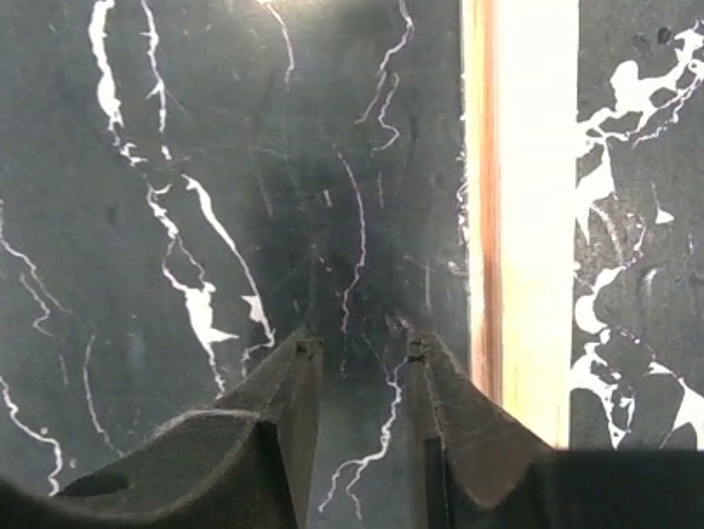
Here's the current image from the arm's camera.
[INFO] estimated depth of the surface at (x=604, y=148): 0.164 meters
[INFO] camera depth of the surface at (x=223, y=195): 0.170 meters
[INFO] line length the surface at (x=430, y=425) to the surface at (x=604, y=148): 0.092 meters
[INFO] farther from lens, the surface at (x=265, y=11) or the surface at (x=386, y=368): The surface at (x=386, y=368)
